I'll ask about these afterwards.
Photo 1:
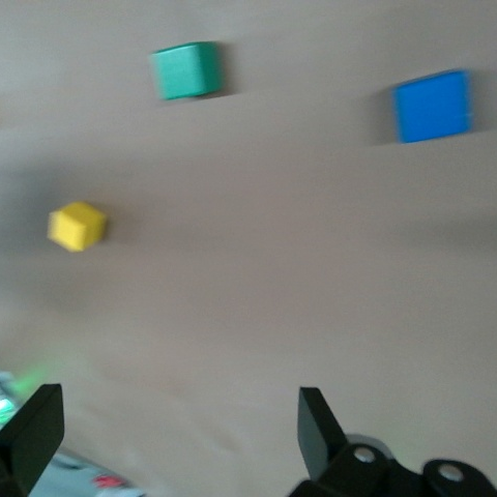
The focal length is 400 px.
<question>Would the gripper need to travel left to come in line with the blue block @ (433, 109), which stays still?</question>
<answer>no</answer>
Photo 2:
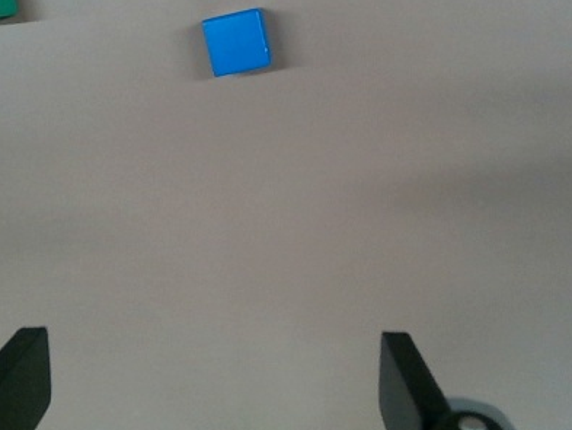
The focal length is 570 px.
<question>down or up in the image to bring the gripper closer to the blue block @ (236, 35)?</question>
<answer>up</answer>
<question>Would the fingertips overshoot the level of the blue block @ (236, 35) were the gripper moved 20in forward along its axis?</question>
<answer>yes</answer>
